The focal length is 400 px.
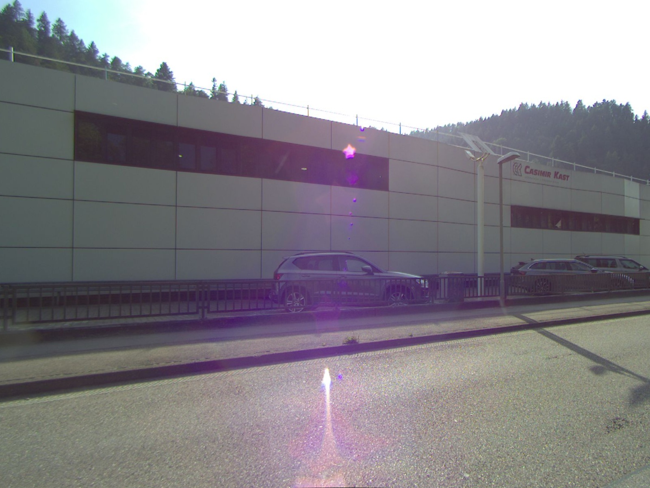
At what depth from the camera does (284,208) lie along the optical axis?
15.9m

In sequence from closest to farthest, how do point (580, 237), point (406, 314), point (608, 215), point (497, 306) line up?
point (406, 314) → point (497, 306) → point (580, 237) → point (608, 215)

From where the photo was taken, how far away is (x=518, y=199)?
23.2 meters

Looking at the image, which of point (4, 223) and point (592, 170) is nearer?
point (4, 223)

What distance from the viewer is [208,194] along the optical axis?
48.7ft

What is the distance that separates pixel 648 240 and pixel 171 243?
115 ft

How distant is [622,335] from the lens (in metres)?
6.83

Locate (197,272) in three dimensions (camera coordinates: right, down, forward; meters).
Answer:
(-4.56, 0.98, 14.67)

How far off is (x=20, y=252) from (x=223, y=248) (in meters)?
5.89

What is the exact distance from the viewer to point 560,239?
25051 millimetres

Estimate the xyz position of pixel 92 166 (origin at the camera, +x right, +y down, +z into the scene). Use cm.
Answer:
(-746, -239, 1332)

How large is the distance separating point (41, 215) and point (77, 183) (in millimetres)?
1356

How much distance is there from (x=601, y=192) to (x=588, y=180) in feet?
5.25

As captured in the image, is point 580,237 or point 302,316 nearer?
point 302,316

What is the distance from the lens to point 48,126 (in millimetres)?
12831

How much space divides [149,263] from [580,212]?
26846 millimetres

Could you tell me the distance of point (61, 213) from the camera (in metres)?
12.9

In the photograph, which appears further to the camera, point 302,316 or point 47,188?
point 47,188

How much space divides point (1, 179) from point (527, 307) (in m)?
15.0

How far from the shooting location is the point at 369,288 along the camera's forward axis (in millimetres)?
10028

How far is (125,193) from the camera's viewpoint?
45.1ft

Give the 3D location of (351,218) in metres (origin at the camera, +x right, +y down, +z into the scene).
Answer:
(1.15, -1.07, 17.36)

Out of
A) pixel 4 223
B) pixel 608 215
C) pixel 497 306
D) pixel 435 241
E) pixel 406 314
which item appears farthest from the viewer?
pixel 608 215
